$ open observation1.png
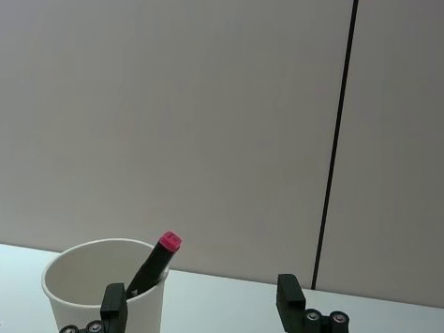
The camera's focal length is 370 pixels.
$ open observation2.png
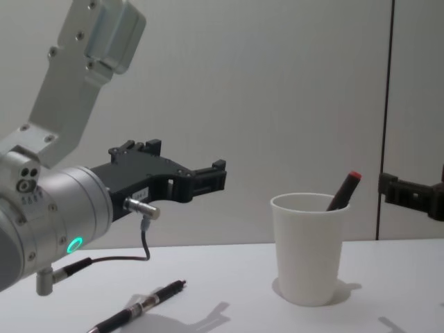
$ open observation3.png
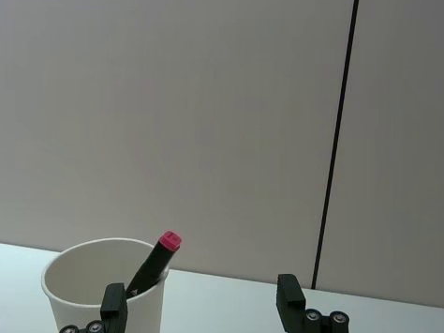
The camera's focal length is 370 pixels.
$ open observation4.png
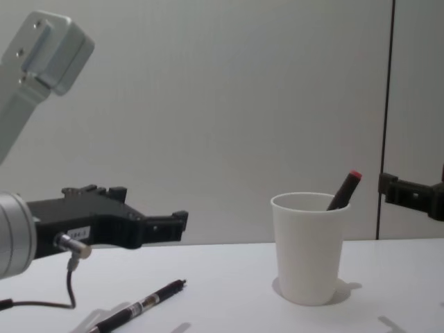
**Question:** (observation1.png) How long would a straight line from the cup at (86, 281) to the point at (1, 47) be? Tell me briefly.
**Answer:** About 11.7 inches, straight-line.

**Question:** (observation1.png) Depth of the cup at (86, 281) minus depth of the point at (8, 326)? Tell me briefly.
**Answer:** Around -2.7 inches, I think.

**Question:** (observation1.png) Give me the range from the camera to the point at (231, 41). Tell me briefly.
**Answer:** Close to 14.4 inches.

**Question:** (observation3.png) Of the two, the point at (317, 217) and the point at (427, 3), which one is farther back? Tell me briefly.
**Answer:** The point at (317, 217) is further.

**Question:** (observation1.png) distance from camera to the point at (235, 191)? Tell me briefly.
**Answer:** Looks like 16.4 inches.

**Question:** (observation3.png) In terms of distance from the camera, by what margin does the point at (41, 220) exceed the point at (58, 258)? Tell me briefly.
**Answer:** 8.2 inches behind.

